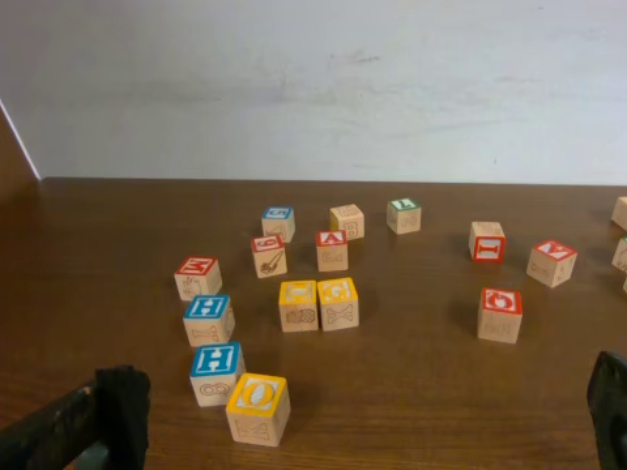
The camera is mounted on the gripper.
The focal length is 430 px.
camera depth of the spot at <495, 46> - 20 inches
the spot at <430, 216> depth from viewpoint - 21 inches
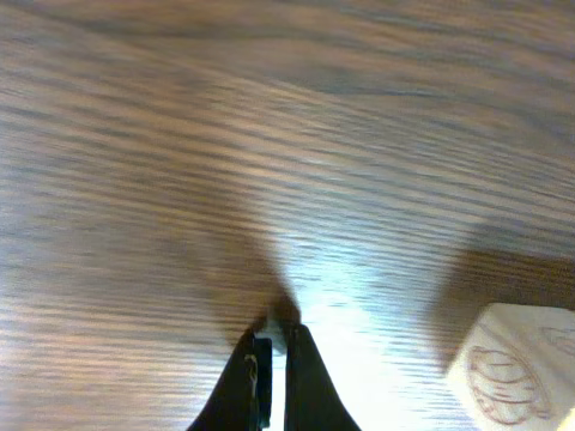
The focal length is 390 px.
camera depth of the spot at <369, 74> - 3 inches
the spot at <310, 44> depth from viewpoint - 3 inches
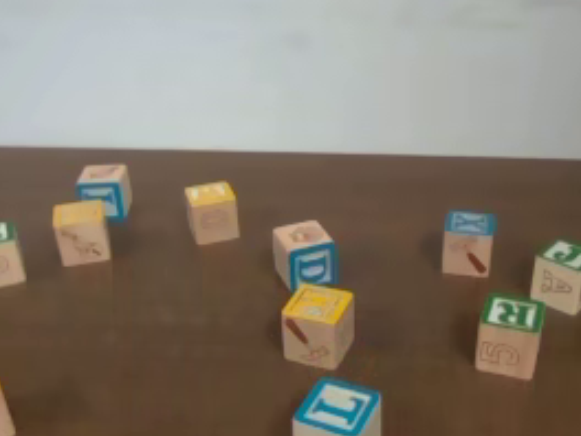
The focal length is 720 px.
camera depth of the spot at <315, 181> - 24 inches
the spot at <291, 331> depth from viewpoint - 15 inches
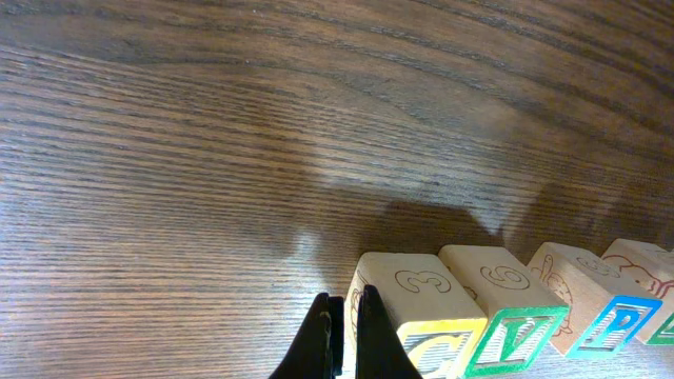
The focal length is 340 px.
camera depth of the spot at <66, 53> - 3 inches
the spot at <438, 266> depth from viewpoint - 4 inches
